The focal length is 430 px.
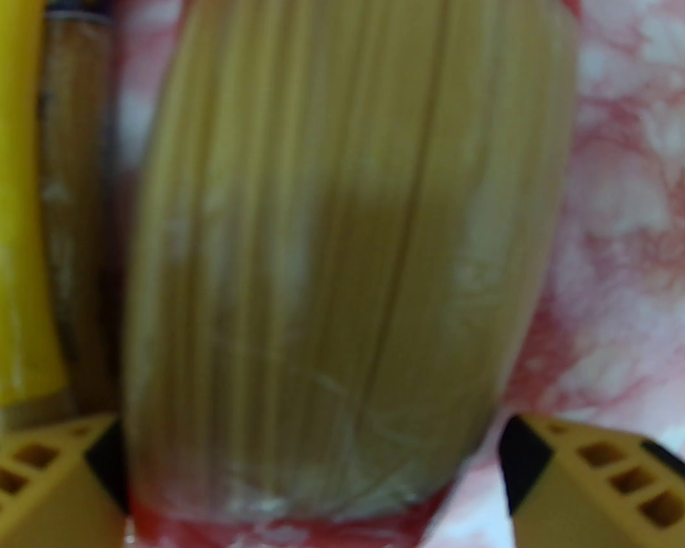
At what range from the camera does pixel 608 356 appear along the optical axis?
0.098 metres

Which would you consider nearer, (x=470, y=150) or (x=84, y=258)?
(x=470, y=150)

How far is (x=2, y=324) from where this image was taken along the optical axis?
65 mm

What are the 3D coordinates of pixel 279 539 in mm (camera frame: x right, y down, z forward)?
(-12, 57, 77)

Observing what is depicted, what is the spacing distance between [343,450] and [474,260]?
0.040 m

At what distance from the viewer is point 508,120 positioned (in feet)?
0.200

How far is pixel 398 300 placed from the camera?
6.6cm

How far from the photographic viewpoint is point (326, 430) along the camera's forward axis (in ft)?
0.232

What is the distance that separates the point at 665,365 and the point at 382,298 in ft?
0.337

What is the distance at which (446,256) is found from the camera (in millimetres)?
66

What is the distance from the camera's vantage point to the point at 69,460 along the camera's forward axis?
0.064 m

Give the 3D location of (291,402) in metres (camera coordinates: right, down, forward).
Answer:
(-0.008, 0.022, 0.069)

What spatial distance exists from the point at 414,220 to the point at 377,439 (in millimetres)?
39

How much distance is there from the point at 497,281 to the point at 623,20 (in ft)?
0.268

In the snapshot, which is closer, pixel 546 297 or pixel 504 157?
pixel 504 157

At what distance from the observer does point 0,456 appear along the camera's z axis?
5.6 centimetres

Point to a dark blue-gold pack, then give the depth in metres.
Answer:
(76, 189), 0.082 metres
